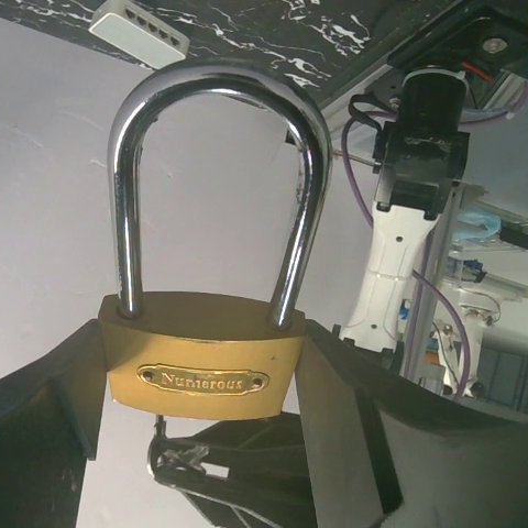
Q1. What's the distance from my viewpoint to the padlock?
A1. approximately 0.129 meters

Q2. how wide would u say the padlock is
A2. approximately 0.051 meters

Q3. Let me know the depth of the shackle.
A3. approximately 0.103 meters

